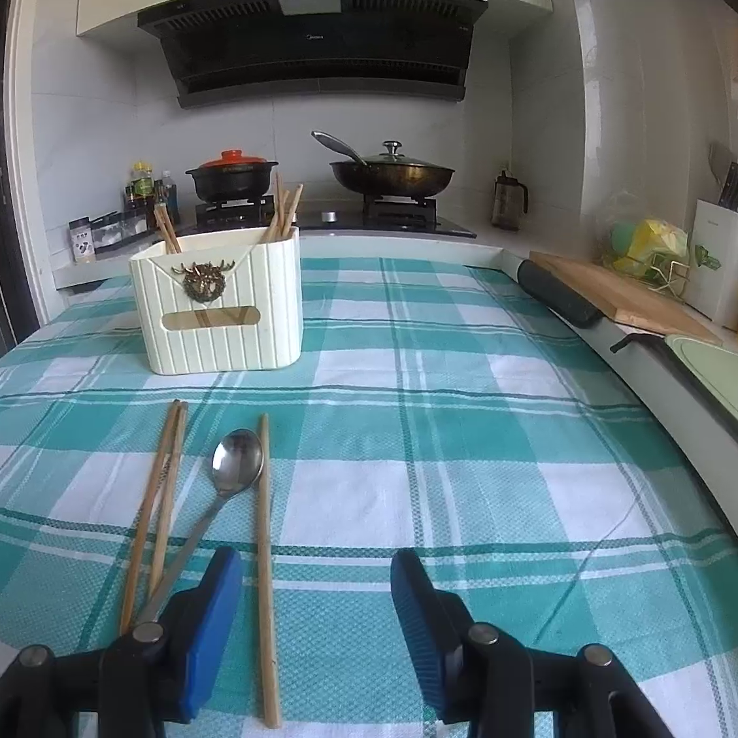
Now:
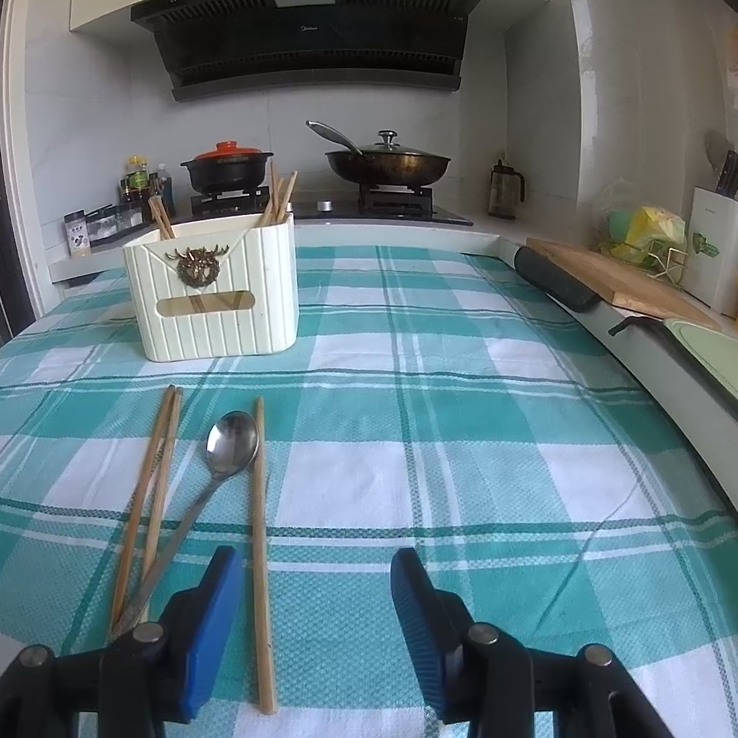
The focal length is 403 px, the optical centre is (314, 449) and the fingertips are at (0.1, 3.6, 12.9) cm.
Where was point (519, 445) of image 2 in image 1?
[519, 464]
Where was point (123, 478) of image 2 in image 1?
[129, 493]
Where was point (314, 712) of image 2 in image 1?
[317, 726]
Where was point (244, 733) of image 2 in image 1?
out of view
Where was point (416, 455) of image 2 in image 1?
[419, 474]
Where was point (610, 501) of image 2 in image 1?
[609, 520]
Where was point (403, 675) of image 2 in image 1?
[403, 691]
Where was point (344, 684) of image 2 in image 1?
[346, 699]
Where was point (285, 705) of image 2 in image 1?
[290, 720]
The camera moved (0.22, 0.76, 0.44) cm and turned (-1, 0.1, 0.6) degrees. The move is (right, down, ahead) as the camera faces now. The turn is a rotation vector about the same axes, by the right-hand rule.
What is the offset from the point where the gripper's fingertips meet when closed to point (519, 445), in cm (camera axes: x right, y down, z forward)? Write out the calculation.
In image 1: (519, 464)
Lens distortion: too large to triangulate
Depth by eye ≈ 26.3 cm
Right of the camera ≈ 14.7 cm
Down from the camera ≈ -0.3 cm
From the fingertips = (right, down, depth) - fingertips = (14.7, -0.3, 26.3) - (0.1, 3.6, 12.9) = (14.6, -3.9, 13.4) cm
Between the fingers? no
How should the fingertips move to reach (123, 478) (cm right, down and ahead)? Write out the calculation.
In image 1: (129, 493)
Lens distortion: too large to triangulate
Depth by eye ≈ 25.3 cm
Right of the camera ≈ -13.1 cm
Down from the camera ≈ 2.0 cm
From the fingertips = (right, down, depth) - fingertips = (-13.1, 2.0, 25.3) - (0.1, 3.6, 12.9) = (-13.2, -1.6, 12.4) cm
Between the fingers? no
